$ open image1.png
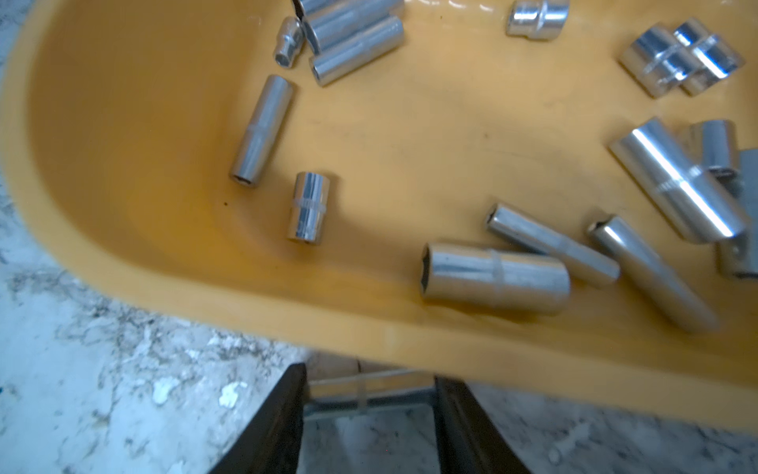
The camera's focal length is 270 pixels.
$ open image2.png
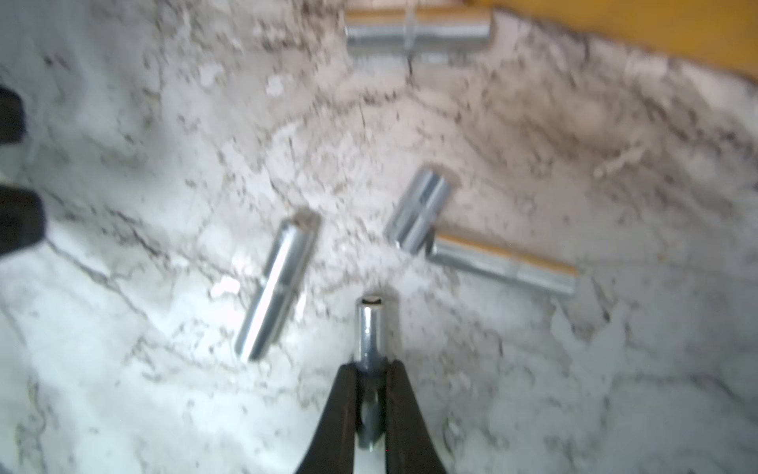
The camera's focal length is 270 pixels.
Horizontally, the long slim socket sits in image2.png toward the right.
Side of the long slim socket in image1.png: left.
